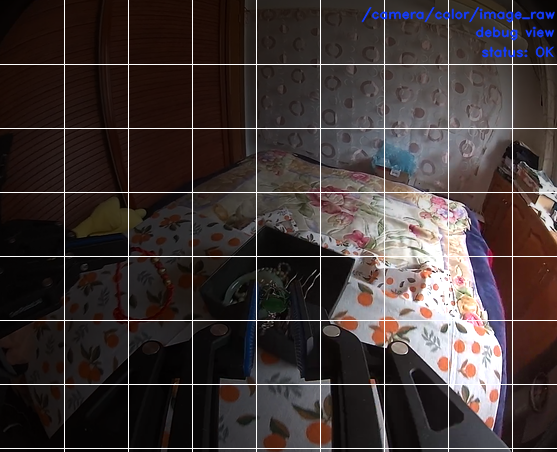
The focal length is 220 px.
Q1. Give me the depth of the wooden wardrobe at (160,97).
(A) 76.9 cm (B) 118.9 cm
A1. (A) 76.9 cm

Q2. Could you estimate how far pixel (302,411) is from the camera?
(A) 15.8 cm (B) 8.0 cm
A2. (A) 15.8 cm

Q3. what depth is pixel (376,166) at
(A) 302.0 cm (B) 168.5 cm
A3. (B) 168.5 cm

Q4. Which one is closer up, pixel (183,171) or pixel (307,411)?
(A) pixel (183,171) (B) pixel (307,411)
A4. (B) pixel (307,411)

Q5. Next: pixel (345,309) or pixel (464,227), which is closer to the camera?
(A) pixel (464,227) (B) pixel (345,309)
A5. (B) pixel (345,309)

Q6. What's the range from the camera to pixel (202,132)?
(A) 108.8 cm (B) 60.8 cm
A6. (A) 108.8 cm

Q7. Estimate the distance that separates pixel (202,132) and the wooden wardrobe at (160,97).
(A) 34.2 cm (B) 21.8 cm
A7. (A) 34.2 cm

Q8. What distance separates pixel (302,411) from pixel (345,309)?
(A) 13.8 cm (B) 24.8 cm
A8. (A) 13.8 cm

